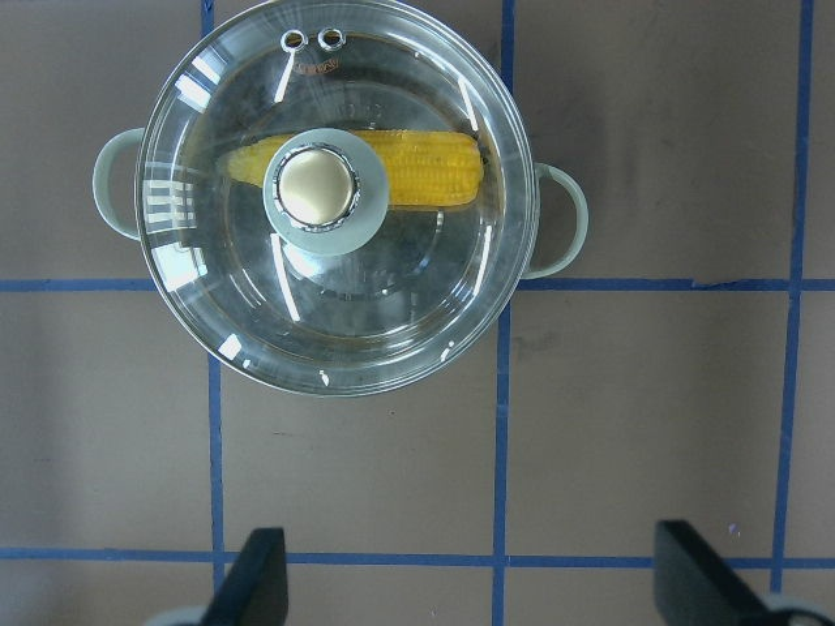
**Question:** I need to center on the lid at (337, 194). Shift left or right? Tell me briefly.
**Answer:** I'd say left.

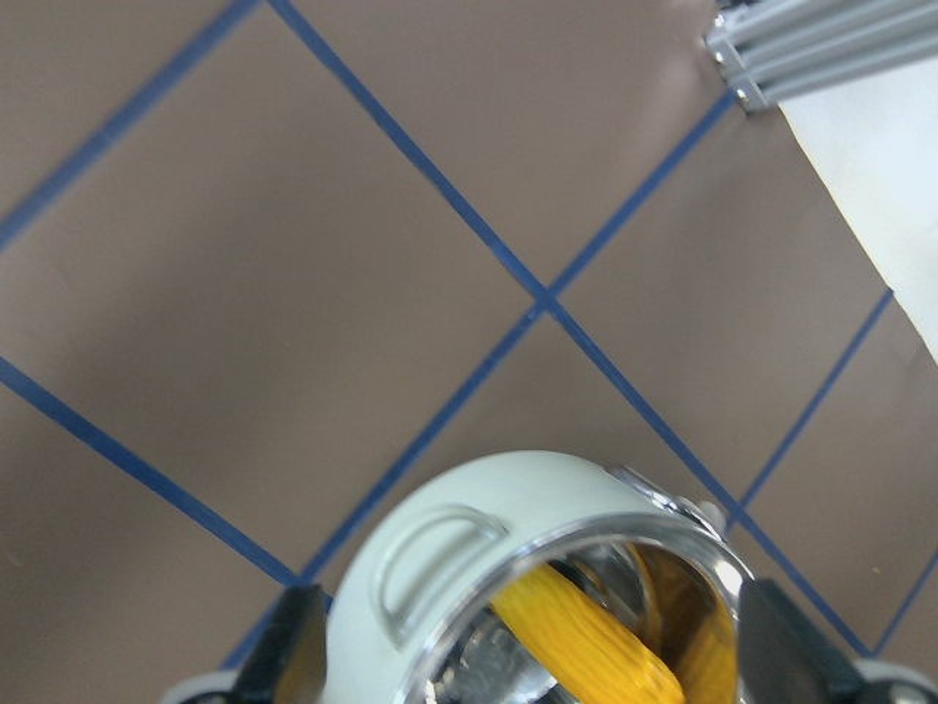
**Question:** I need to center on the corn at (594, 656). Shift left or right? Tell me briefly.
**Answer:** I'd say right.

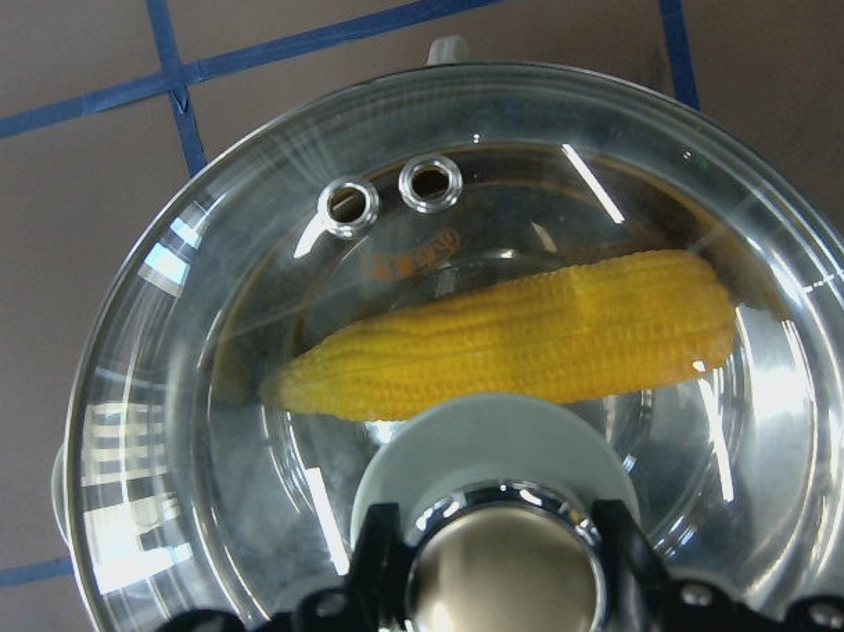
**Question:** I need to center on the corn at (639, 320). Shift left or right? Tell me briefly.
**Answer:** I'd say right.

